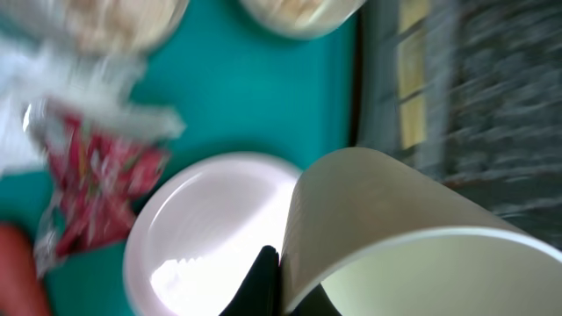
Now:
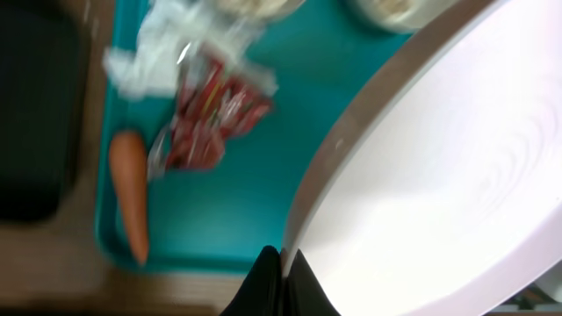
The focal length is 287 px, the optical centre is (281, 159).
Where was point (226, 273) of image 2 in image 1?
out of view
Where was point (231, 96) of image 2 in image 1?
[101, 158]
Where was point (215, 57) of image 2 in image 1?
[69, 114]
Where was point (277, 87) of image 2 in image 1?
[184, 125]
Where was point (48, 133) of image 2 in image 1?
out of view
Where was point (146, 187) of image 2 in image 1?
[42, 284]
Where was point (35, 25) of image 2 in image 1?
out of view
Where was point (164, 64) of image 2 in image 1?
[14, 134]
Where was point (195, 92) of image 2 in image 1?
[63, 161]
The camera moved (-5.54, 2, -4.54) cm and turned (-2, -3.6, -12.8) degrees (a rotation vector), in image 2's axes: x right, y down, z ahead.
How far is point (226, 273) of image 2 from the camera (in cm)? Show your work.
Same point in image 1: out of view, so can't triangulate
Depth ≈ 32.6 cm
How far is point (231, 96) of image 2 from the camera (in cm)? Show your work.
Same point in image 1: (101, 158)
Lens distortion: small
Without the rotation = (101, 158) rotated by (2, 3.6, 12.8) degrees = (130, 112)
Disparity in x = 130 - 231 = -101 px
Pixels from centre = 130 - 281 = -151 px
Depth = (focal length · move right - pixels from centre · move ahead) / disparity = (287 · (-5.54) - (-151) · (-4.54)) / (-101) = (-1589.98 - 685.54) / (-101) = -2275.52 / (-101) = 22.5 cm
